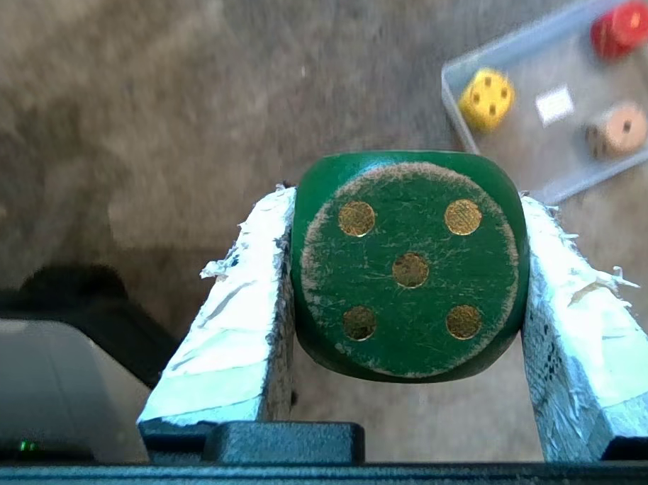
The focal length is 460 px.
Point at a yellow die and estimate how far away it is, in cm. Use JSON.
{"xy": [486, 100], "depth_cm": 50.0}
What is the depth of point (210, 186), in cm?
56.8
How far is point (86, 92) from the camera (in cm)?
56.2
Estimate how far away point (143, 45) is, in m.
0.56
